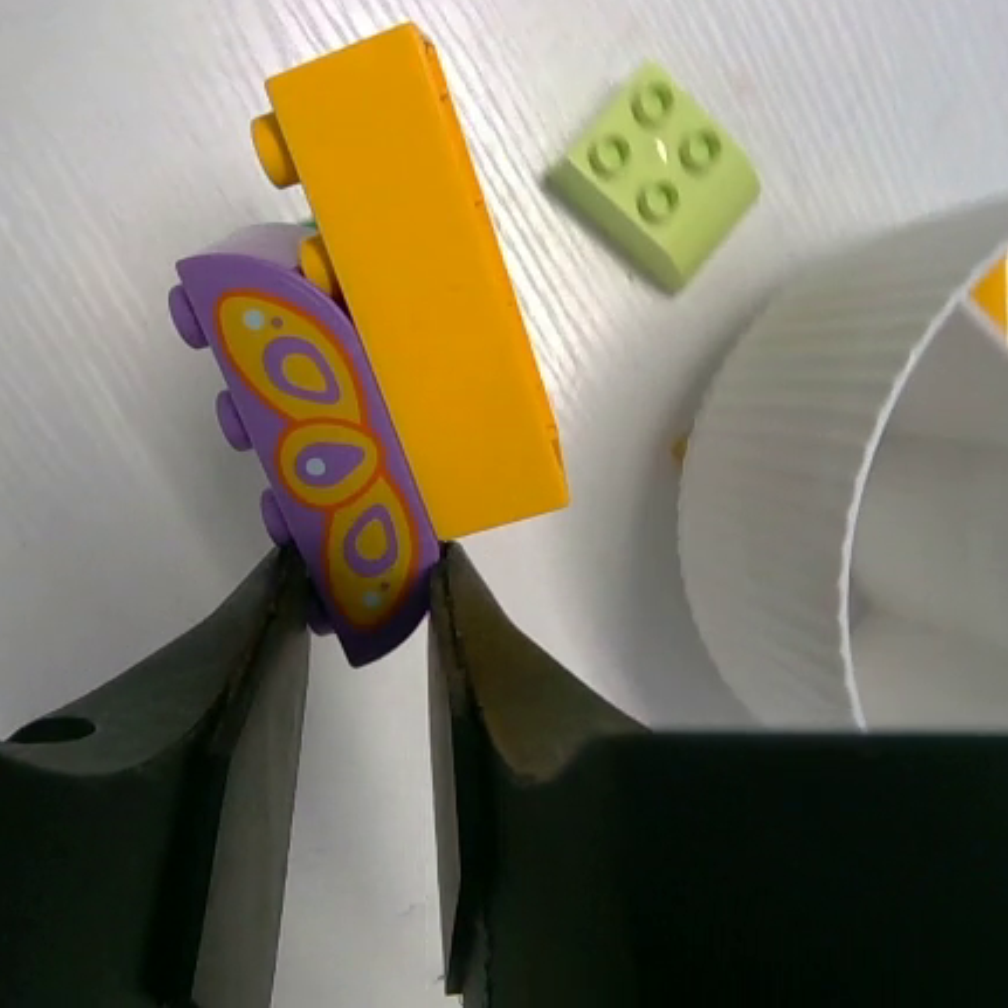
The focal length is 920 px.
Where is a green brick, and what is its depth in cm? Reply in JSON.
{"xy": [656, 176], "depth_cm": 22.1}
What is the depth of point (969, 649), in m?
0.19
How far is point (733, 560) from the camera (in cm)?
19.4
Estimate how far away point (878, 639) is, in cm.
20.8
